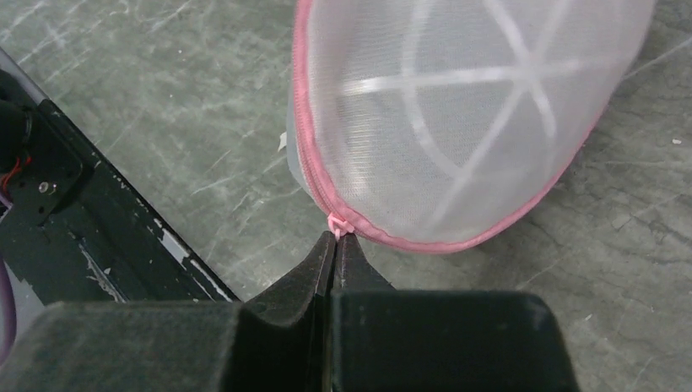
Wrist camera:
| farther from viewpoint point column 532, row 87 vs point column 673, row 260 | Point column 673, row 260. |
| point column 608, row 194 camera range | 21.2 cm. |
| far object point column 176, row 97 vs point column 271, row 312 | Point column 176, row 97. |
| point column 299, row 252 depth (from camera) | 26.0 cm. |
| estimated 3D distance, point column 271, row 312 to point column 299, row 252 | 19.2 cm. |
